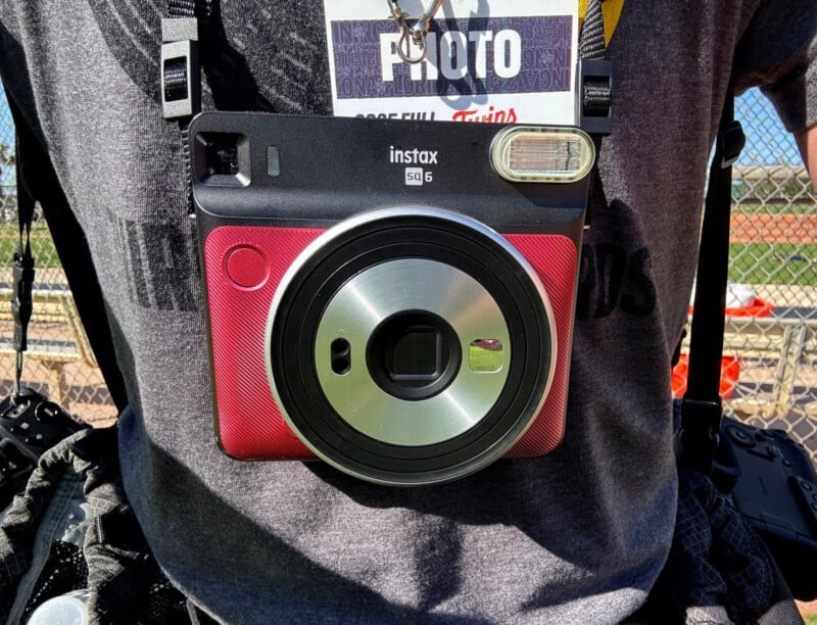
If I'm looking through this camera, how far away is the spot at pixel (x=661, y=495)?
[A] 78 millimetres
[B] 168 millimetres
[C] 361 millimetres
[D] 36 millimetres
[C] 361 millimetres
If I'm looking through this camera, how far away is the spot at pixel (x=763, y=471)?
[A] 862 millimetres
[B] 456 millimetres
[B] 456 millimetres
If I'm looking through this camera, how far away is the camera neck strap at (x=710, y=303)?
[A] 397 millimetres
[B] 614 millimetres
[A] 397 millimetres
If I'm looking through this camera, how far away is the instax sq6 camera?
[A] 267 millimetres
[B] 159 millimetres
[A] 267 millimetres
